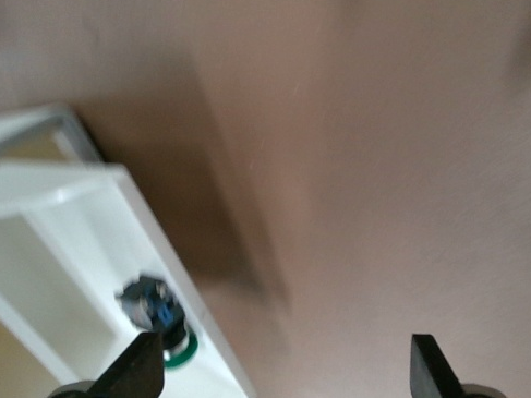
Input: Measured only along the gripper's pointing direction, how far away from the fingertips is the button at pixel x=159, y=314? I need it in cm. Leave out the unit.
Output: 17.4
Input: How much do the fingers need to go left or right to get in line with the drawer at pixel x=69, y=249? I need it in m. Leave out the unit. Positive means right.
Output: -0.249
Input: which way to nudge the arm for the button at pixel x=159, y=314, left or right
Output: left
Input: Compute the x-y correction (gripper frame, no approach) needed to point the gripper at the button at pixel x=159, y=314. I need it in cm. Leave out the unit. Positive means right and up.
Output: -11.5, -4.8
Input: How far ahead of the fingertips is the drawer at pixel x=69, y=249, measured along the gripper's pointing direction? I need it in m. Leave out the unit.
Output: 0.281
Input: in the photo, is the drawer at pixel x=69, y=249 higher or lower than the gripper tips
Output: higher
